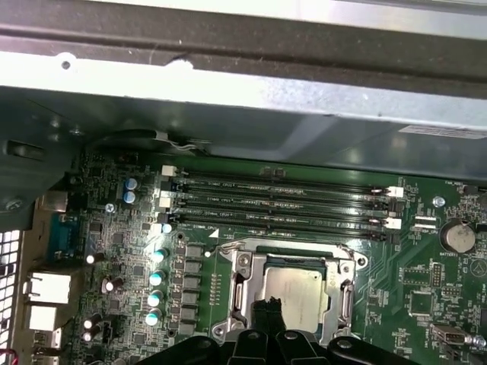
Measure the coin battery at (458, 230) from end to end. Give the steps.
Real span ~ 2.3 cm
Edges: (453, 251), (462, 219)
Apparent span = sqrt((462 - 453)**2 + (251 - 219)**2) = 33 px
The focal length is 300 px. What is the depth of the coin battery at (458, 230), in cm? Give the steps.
Distance from the camera = focal length * real span / apparent span = 300 * 2.3 / 33 = 20.9 cm
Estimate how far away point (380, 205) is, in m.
0.20
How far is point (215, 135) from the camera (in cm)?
15.9
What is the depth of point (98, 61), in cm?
6.1
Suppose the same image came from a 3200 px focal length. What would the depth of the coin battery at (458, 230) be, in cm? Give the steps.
Distance from the camera = focal length * real span / apparent span = 3200 * 2.3 / 33 = 223.0 cm
